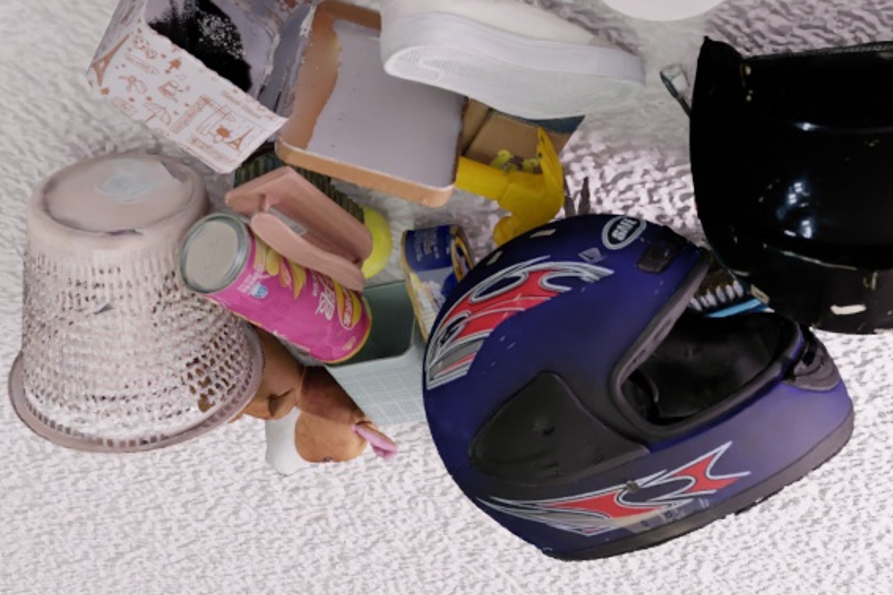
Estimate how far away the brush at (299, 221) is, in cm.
116.8
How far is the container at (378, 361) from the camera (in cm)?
134.6
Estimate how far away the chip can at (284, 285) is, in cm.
122.1
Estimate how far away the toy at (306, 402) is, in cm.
139.2
